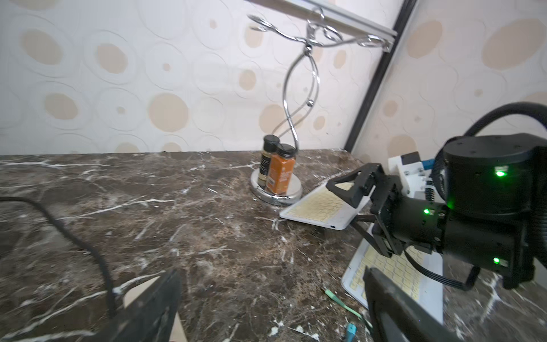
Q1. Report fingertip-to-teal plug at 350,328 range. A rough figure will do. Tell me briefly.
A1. Distance is 27 cm.

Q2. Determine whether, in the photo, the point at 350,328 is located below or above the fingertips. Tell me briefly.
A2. In the photo, the point at 350,328 is below the fingertips.

